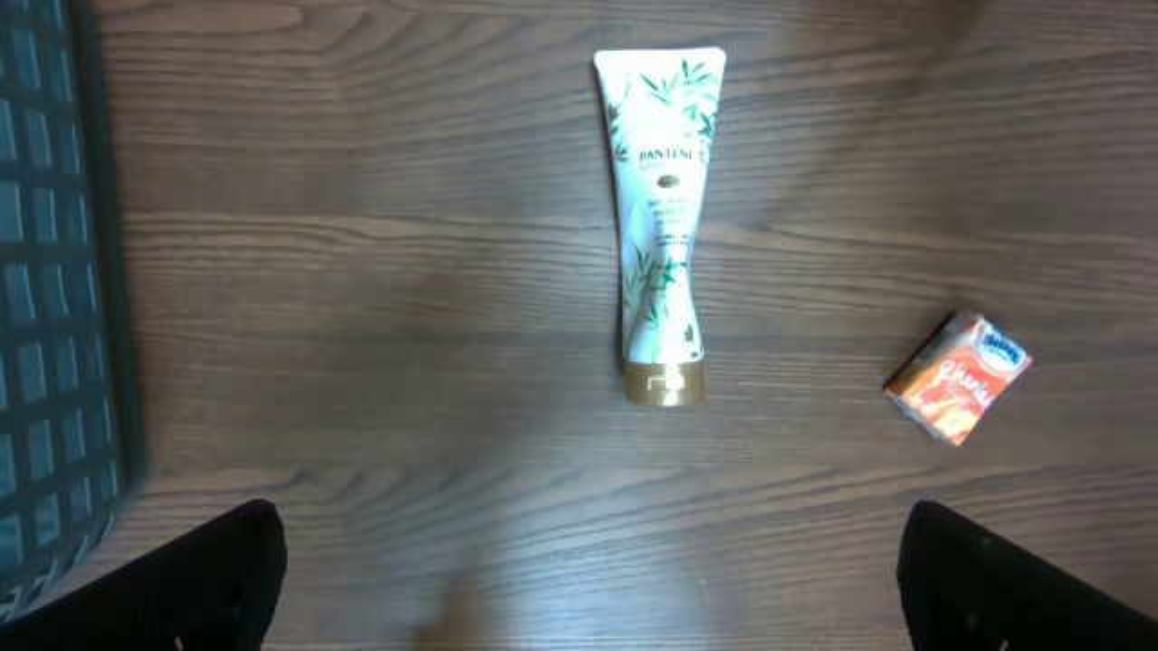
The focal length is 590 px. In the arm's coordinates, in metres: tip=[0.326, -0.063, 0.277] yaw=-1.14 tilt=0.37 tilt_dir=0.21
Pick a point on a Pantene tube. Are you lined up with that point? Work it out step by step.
Pantene tube: at (657, 82)
Going straight down, the gripper lands at: (539, 338)
Offset right in the image ≈ 0.067 m
Offset up in the image ≈ 0.154 m
Image right, in the arm's axes = (cos(yaw), sin(yaw)) = (cos(-1.14), sin(-1.14)) = (0.418, -0.909)
Image up, in the arm's axes = (-sin(yaw), cos(yaw)) = (0.909, 0.418)
Move = offset right × image right + offset up × image up = 0.067 × (0.418, -0.909) + 0.154 × (0.909, 0.418) = (0.168, 0.003) m
New position = tip + move = (0.326, -0.063) + (0.168, 0.003) = (0.494, -0.060) m
Length of the move = √(0.168² + 0.003²) = 0.168 m
Lined up (within 0.02 m)? 0.168 ≥ 0.02, so no
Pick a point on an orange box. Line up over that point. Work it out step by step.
Orange box: at (963, 369)
Going straight down, the gripper lands at: (539, 338)
Offset right in the image ≈ 0.260 m
Offset up in the image ≈ -0.015 m
Image right, in the arm's axes = (cos(yaw), sin(yaw)) = (cos(-1.14), sin(-1.14)) = (0.418, -0.909)
Image up, in the arm's axes = (-sin(yaw), cos(yaw)) = (0.909, 0.418)
Move = offset right × image right + offset up × image up = 0.260 × (0.418, -0.909) + (-0.015) × (0.909, 0.418) = (0.095, -0.243) m
New position = tip + move = (0.326, -0.063) + (0.095, -0.243) = (0.421, -0.306) m
Length of the move = √(0.095² + (-0.243)²) = 0.261 m
Lined up before moving (within 0.02 m)? 0.261 ≥ 0.02, so no
